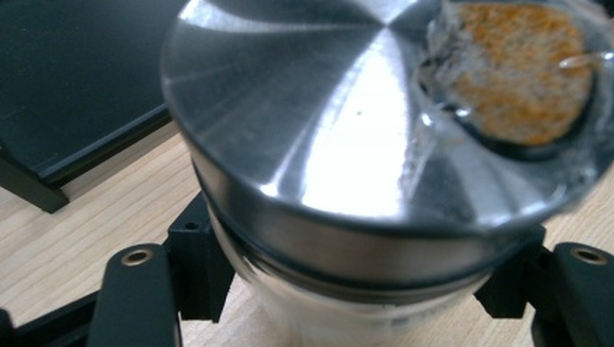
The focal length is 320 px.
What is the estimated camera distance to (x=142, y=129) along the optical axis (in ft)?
0.50

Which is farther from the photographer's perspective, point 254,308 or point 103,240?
point 103,240

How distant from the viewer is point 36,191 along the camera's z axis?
0.12 metres

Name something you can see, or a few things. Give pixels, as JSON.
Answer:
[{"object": "steel-lidded jar", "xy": [348, 145]}]

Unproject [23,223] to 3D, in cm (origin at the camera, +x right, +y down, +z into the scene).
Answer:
(-11.9, 2.1, 13.1)

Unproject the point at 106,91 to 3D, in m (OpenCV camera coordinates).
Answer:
(-0.113, -0.046, 0.175)

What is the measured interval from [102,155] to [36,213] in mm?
35

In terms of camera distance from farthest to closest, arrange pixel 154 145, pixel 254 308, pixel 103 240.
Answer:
pixel 154 145 > pixel 103 240 > pixel 254 308

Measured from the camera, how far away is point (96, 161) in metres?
0.15

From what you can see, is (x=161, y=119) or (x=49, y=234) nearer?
(x=49, y=234)

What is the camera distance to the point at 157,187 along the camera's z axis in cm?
14.1

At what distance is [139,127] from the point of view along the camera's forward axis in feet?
0.50

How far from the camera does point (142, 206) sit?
0.14m

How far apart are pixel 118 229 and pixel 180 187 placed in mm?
30

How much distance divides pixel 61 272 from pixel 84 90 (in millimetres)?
106

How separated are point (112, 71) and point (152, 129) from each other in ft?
0.20

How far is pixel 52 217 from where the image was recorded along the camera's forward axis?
132mm

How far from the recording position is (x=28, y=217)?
0.13 m
